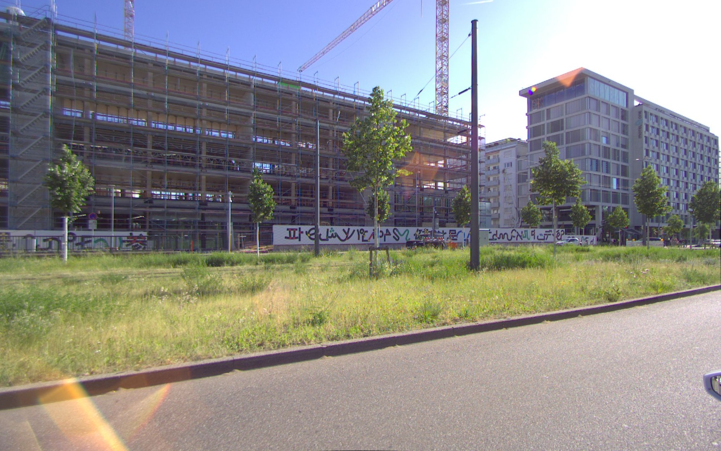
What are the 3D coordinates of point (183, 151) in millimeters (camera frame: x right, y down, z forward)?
(-19754, -8093, 40503)

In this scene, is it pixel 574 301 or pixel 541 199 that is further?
pixel 541 199

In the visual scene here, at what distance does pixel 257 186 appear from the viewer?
24.9 meters

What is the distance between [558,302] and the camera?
7032mm

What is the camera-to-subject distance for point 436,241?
3748 cm

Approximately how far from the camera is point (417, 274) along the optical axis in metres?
10.3

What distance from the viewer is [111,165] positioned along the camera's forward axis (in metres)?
38.7

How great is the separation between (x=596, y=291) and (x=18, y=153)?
1716 inches

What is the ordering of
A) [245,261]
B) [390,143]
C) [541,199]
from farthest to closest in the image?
[245,261], [541,199], [390,143]

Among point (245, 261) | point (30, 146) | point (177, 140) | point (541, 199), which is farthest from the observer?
point (177, 140)

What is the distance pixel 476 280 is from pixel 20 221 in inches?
1582

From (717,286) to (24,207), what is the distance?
156ft

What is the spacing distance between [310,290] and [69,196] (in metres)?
18.5

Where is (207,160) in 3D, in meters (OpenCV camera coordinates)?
(-17.92, -7.51, 42.63)

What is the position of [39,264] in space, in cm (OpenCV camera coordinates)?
(-1401, 151, 1602)

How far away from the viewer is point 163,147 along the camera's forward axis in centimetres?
3879

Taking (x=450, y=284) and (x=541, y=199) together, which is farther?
(x=541, y=199)

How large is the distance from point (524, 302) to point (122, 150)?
47.7 meters

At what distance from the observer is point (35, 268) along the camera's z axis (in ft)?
50.1

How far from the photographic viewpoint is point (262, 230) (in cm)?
5239

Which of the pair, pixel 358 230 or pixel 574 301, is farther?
pixel 358 230

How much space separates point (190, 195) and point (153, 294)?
1804 inches

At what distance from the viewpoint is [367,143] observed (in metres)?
11.7
